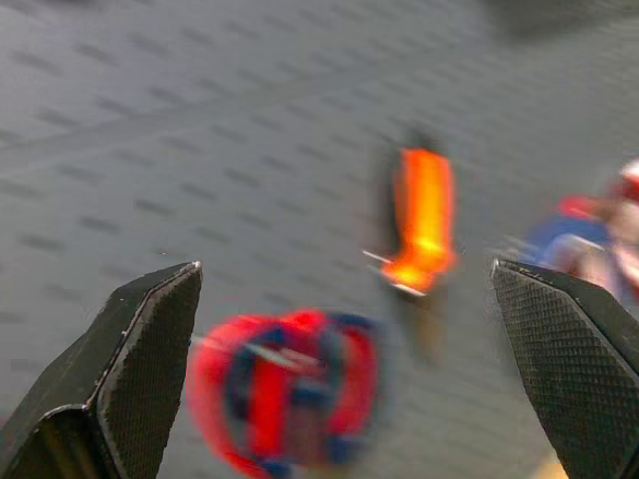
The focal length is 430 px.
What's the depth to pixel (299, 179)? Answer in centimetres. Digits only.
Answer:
27.3
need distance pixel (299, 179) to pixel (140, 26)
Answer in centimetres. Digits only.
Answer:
12.2
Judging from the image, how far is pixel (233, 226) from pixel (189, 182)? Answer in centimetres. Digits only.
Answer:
3.6
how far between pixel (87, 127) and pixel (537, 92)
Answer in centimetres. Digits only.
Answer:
38.6
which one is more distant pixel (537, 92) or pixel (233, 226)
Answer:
pixel (537, 92)
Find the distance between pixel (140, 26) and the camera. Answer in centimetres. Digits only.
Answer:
22.1
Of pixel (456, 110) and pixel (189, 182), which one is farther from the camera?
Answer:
pixel (456, 110)
